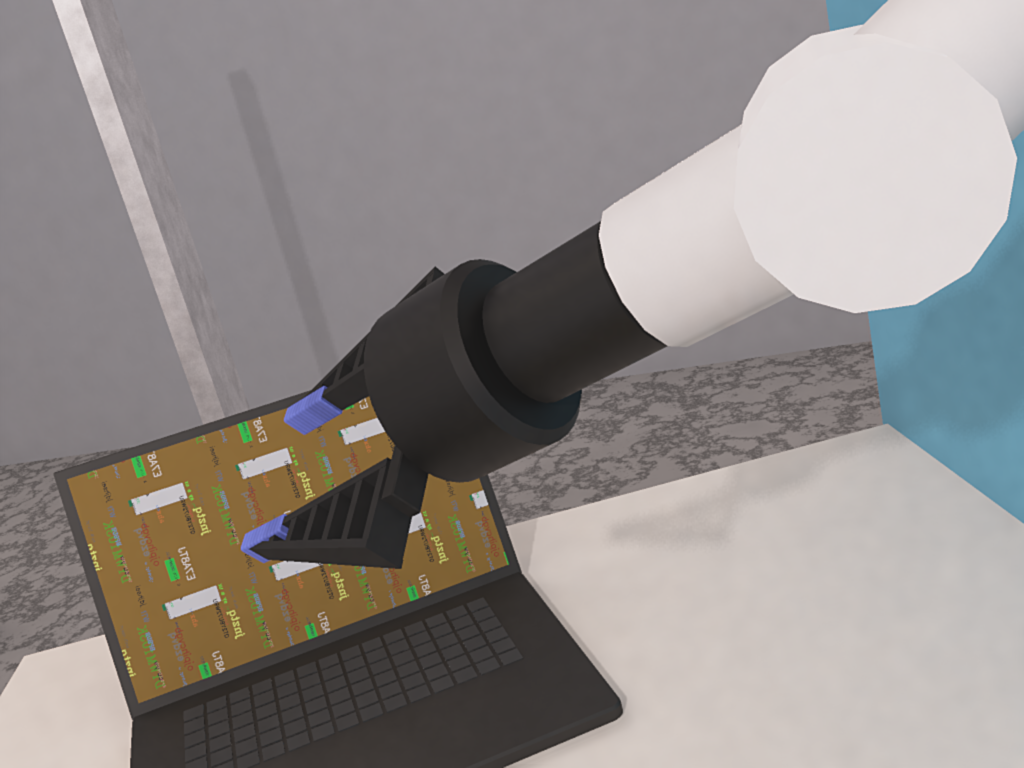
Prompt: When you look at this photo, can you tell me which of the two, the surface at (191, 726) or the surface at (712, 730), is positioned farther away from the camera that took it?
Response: the surface at (191, 726)

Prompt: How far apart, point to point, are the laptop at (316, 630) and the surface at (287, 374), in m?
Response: 3.06 m

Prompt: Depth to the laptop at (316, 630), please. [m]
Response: 0.92 m

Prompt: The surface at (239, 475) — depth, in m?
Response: 0.92 m

